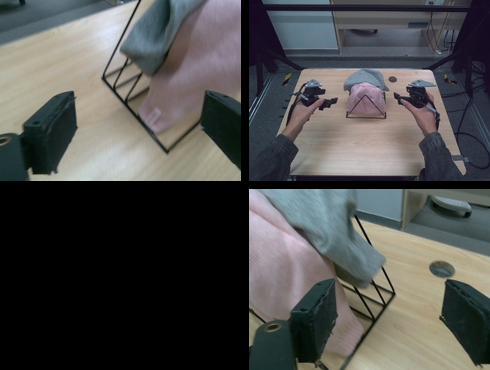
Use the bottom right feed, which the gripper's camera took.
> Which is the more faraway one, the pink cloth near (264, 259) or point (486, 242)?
point (486, 242)
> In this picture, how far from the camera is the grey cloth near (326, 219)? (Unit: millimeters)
149 mm
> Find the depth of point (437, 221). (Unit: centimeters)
157 cm
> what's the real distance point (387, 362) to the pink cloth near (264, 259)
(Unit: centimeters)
19 cm
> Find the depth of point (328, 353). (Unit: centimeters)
24 cm
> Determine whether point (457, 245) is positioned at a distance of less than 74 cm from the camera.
nope
